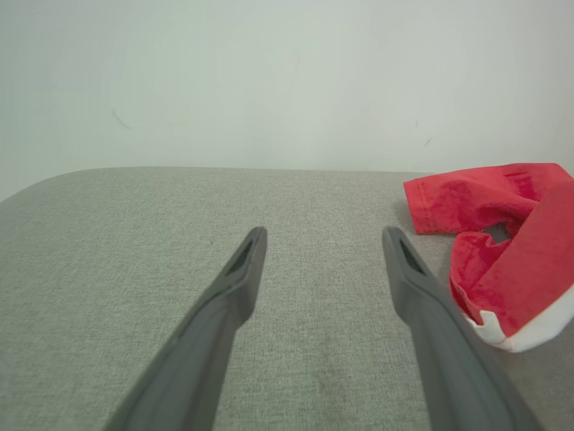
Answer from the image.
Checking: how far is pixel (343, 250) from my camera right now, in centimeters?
23.5
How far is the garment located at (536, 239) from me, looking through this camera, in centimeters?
16.0
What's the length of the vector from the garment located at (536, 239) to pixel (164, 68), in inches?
21.1
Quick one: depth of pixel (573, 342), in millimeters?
163
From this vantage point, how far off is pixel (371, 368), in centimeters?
15.8
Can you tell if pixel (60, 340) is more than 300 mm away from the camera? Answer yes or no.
no
